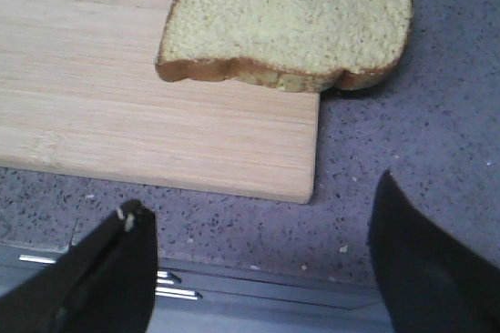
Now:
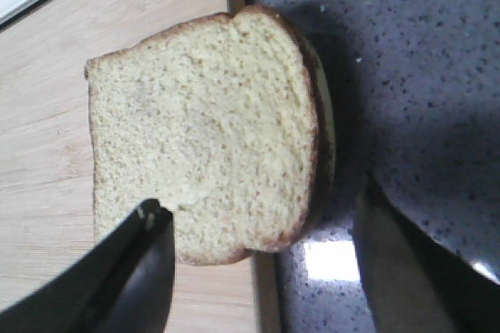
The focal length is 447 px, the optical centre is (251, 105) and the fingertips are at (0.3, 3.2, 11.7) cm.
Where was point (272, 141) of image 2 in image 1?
[378, 16]
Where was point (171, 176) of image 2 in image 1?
[279, 14]
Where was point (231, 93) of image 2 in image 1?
out of view
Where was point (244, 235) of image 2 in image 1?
[345, 62]
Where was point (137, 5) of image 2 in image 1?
out of view
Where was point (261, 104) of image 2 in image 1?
out of view
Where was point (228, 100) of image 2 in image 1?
out of view
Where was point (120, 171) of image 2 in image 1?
[215, 0]
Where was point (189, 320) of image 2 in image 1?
[238, 131]
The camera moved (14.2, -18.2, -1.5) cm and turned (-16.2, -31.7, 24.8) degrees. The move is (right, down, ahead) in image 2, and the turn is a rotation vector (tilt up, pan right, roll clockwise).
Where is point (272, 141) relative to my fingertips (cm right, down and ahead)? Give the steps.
In image 1: (378, 16)
Lens distortion: small
With the camera's turn undone = (378, 16) rotated by (16.2, 31.7, -24.8) degrees = (655, -346)
Disparity in y = -346 - 141 = -487 px
Pixels from centre = -346 - 105 = -451 px
Depth = (focal length · move down - pixels from centre · move ahead) / disparity = (447 · (-18.2) - (-451) · (-1.5)) / (-487) = (-8135.4 - 676.5) / (-487) = -8811.9 / (-487) = 18.1 cm
Right of the camera = (x - centre x) · depth / focal length = (272 - 251) · 18.1 / 447 = 0.9 cm
Down from the camera = (y - centre y) · depth / focal length = (141 - 105) · 18.1 / 447 = 1.5 cm
Offset = (right, down, depth) - fingertips = (0.9, 1.5, 18.1) - (0.3, 3.2, 11.7) = (0.6, -1.7, 6.4) cm
If I closed now, would that point be between the fingertips? no
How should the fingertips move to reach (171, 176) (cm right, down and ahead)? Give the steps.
In image 1: (279, 14)
Lens distortion: small
With the camera's turn undone = (279, 14) rotated by (16.2, 31.7, -24.8) degrees = (487, -233)
Disparity in y = -233 - 176 = -409 px
Pixels from centre = -233 - 105 = -338 px
Depth = (focal length · move down - pixels from centre · move ahead) / disparity = (447 · (-18.2) - (-338) · (-1.5)) / (-409) = (-8135.4 - 507) / (-409) = -8642.4 / (-409) = 21.1 cm
Right of the camera = (x - centre x) · depth / focal length = (171 - 251) · 21.1 / 447 = -3.8 cm
Down from the camera = (y - centre y) · depth / focal length = (176 - 105) · 21.1 / 447 = 3.4 cm
Offset = (right, down, depth) - fingertips = (-3.8, 3.4, 21.1) - (0.3, 3.2, 11.7) = (-4.1, 0.2, 9.4) cm
If I closed now, would that point be between the fingertips? no
